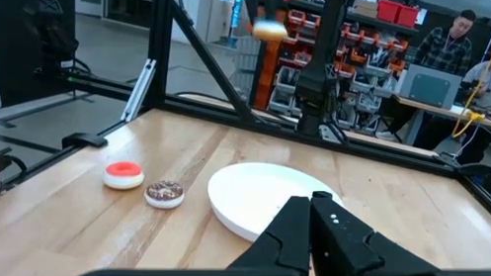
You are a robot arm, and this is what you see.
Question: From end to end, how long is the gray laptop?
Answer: 331 mm.

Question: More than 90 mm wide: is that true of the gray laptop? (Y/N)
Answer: Y.

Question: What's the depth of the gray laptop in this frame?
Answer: 1981 mm.

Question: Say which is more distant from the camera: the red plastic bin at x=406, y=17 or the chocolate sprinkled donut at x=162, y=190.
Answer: The red plastic bin.

